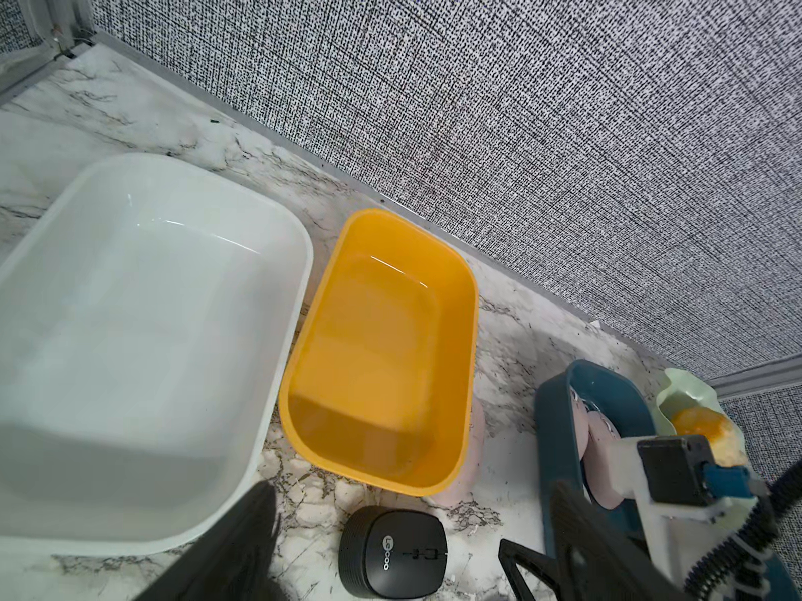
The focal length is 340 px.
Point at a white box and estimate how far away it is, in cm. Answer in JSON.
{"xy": [123, 339], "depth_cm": 25.3}
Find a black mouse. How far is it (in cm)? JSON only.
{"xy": [390, 551], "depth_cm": 25.5}
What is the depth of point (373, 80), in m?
0.382
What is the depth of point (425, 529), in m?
0.280
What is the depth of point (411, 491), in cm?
25.0
